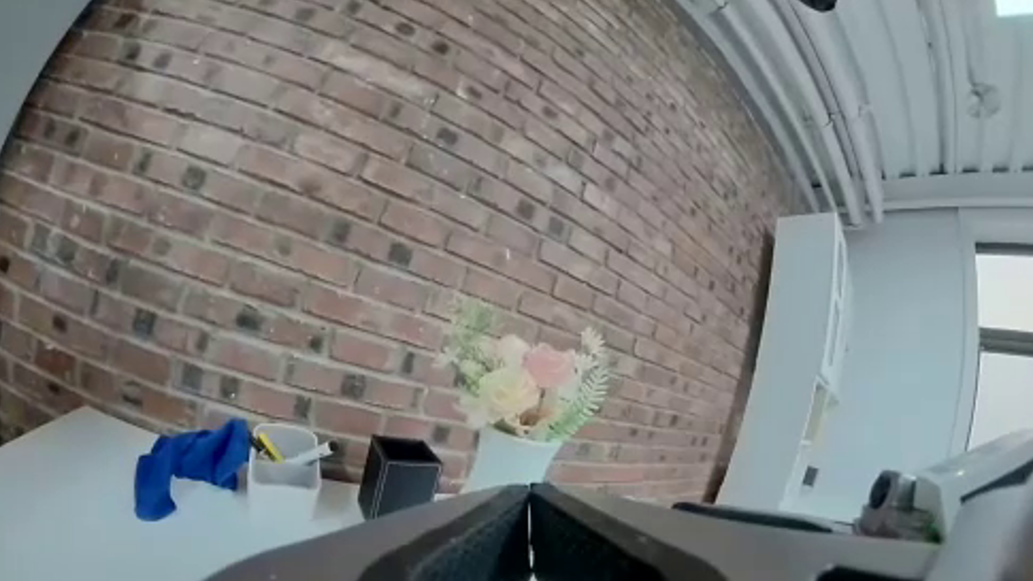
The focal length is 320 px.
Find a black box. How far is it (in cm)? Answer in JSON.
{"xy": [403, 469], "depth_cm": 39.4}
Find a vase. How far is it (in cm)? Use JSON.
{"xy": [507, 460], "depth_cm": 26.6}
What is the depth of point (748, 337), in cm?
116.4
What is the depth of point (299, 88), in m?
0.41
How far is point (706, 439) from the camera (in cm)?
105.5
